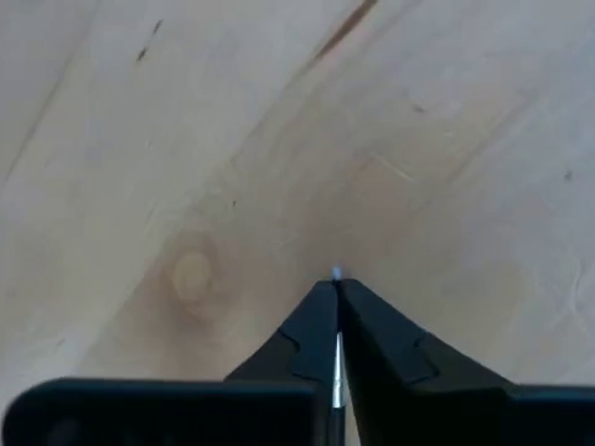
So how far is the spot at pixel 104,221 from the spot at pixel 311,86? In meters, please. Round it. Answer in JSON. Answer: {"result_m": 0.06}
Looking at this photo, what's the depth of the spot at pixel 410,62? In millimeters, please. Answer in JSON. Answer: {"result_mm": 90}
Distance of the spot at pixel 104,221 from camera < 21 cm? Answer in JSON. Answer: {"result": true}
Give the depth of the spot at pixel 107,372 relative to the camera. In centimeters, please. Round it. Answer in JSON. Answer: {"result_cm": 11}
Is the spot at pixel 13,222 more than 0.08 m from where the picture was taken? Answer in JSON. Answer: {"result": true}
